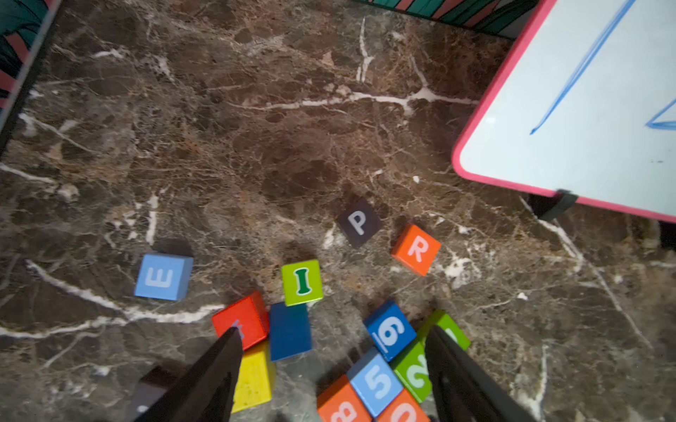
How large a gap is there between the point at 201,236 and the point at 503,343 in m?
0.273

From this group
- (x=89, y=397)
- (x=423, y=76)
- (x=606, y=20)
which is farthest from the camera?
(x=423, y=76)

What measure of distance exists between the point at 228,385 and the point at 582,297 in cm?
30.1

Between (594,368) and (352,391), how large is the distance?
0.716 feet

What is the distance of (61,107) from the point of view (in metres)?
0.208

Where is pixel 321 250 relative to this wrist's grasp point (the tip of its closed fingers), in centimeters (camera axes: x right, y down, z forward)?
(-1.0, -1.3, 11.1)

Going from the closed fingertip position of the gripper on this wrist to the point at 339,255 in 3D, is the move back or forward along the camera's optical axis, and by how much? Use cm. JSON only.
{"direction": "forward", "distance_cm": 11.2}

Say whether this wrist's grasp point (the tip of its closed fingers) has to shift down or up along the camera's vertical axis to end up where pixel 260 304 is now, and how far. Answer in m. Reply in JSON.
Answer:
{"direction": "down", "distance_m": 0.021}

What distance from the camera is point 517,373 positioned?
0.662 ft

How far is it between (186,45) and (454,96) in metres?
0.270

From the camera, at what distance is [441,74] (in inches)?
9.76

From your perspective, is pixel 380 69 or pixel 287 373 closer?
pixel 287 373

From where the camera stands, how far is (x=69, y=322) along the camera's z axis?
0.180 m

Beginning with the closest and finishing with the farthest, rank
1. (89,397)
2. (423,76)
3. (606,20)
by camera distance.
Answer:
(606,20)
(89,397)
(423,76)

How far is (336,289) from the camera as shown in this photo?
0.201 meters

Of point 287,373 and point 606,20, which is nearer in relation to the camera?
point 606,20

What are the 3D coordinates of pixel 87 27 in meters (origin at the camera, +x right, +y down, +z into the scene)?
(-0.232, -0.157, 0.224)

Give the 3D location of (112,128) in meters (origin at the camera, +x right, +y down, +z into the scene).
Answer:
(-0.194, -0.063, 0.209)

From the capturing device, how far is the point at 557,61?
0.467 feet

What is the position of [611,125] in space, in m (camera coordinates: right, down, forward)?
(0.195, -0.052, 0.165)

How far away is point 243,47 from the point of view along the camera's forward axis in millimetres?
234

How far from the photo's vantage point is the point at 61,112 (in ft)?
0.681

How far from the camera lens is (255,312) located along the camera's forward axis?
0.166 metres

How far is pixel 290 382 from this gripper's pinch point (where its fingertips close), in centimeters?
12.4

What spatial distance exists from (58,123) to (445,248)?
357 millimetres

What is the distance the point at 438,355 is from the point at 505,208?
0.198m

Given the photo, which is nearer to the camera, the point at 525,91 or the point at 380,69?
the point at 525,91
